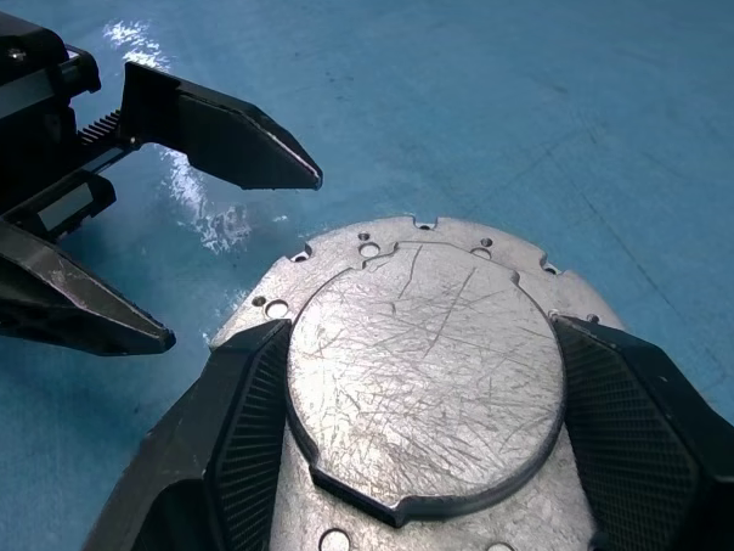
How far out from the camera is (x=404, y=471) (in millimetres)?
78

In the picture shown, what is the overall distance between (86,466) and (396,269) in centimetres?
10.1

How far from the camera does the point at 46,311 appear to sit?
10.9 cm

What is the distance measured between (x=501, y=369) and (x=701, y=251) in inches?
5.29

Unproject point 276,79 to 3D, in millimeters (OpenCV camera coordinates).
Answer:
(-50, -107, 263)

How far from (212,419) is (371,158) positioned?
0.166 metres

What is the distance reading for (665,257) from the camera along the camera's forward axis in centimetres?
17.5

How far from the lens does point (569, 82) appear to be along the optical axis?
252 mm

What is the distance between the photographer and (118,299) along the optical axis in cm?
10.8

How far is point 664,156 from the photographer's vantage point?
0.703ft

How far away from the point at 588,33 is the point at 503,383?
0.278m

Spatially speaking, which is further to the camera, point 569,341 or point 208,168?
point 208,168

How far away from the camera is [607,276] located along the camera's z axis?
0.554 ft

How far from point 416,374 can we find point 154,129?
0.434 ft

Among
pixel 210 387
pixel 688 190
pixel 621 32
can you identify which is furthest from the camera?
pixel 621 32

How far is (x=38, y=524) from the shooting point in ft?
0.395

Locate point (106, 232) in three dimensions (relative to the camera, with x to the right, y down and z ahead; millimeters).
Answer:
(-102, -17, 186)

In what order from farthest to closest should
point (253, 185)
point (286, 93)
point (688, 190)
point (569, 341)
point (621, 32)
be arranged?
point (621, 32) → point (286, 93) → point (688, 190) → point (253, 185) → point (569, 341)

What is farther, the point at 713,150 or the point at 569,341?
the point at 713,150

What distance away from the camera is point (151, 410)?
0.454 ft

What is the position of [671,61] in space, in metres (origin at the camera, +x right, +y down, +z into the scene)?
(0.170, -0.120, 0.267)

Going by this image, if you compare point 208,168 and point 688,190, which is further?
point 688,190

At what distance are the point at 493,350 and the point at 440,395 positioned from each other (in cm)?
1.5
